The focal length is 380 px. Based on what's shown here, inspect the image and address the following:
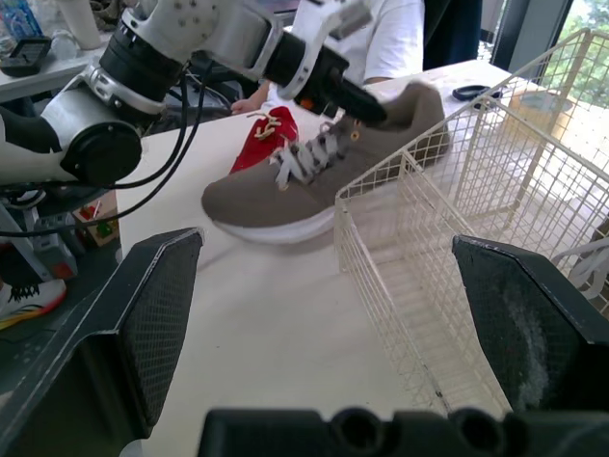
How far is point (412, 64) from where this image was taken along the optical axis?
88.9 centimetres

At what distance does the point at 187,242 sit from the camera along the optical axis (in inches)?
3.66

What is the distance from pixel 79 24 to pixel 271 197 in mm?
1072

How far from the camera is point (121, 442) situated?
65mm

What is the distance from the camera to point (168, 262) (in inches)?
3.02

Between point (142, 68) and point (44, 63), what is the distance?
101.3 centimetres

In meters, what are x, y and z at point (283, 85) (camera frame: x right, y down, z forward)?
(-0.019, -0.127, 0.334)

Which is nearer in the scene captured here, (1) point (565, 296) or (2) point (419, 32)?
(1) point (565, 296)

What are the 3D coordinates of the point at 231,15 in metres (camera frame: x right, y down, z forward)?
(-0.056, -0.164, 0.288)

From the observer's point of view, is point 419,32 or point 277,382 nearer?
point 277,382

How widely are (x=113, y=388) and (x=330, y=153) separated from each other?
0.337 metres

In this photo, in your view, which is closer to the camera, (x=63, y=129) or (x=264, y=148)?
(x=63, y=129)

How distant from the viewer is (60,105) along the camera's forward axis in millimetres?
303

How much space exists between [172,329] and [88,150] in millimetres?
273

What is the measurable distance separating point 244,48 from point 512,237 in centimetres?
31.3

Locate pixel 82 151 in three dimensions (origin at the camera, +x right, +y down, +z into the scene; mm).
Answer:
(-176, -61, 295)

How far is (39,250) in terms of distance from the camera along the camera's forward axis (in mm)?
1241

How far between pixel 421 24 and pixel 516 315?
98.2 centimetres

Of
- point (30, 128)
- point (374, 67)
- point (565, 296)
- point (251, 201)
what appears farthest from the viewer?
point (374, 67)

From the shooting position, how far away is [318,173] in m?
0.383

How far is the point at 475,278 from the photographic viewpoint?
0.090m

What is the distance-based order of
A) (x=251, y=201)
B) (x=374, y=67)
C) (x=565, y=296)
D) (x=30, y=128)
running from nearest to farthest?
(x=565, y=296)
(x=30, y=128)
(x=251, y=201)
(x=374, y=67)

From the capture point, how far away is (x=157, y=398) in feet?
0.235
